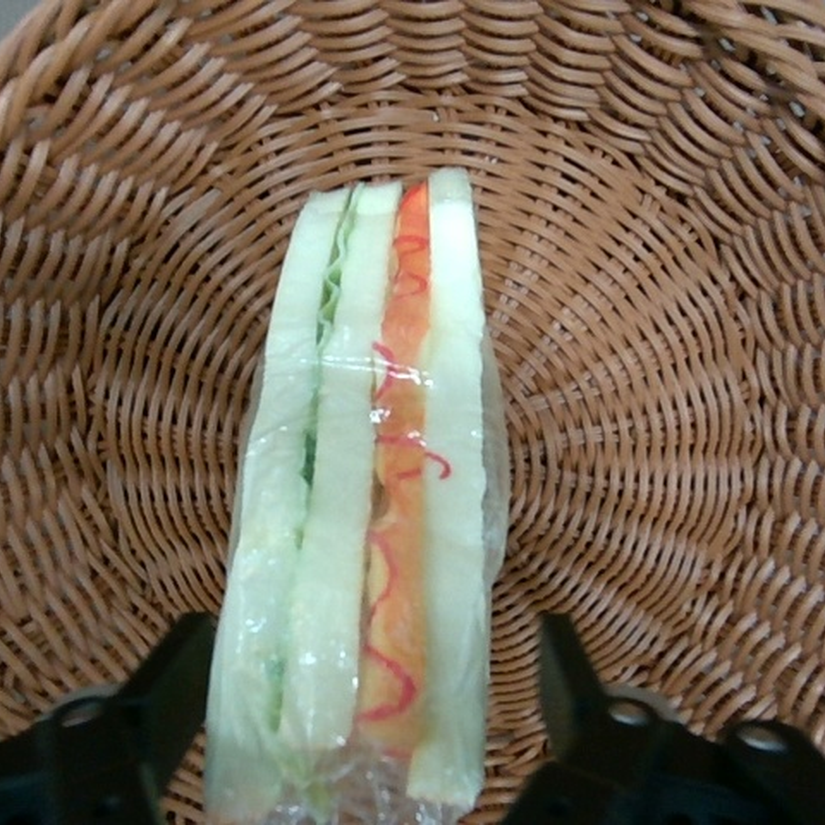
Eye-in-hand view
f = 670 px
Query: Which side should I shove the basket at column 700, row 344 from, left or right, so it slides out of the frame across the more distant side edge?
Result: Right.
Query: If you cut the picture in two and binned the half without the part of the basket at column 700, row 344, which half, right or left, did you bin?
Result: Left.
